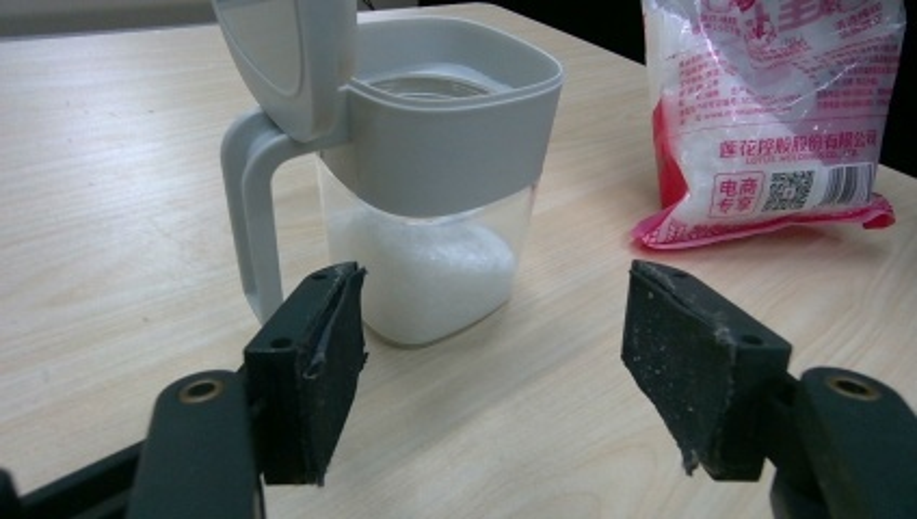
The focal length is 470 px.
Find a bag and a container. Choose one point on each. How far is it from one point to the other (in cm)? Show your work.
Bag: at (771, 113), depth ≈ 25.3 cm
Container: at (433, 176), depth ≈ 14.0 cm
Gap across the image ≈ 18.5 cm
Depth gap = 25.3 - 14.0 = 11.3 cm
Total distance = sqrt(gap across the image^2 + depth gap^2) = sqrt(18.5^2 + 11.3^2) = 21.7 cm
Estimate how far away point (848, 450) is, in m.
0.053
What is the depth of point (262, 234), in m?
0.144
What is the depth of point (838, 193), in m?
0.256
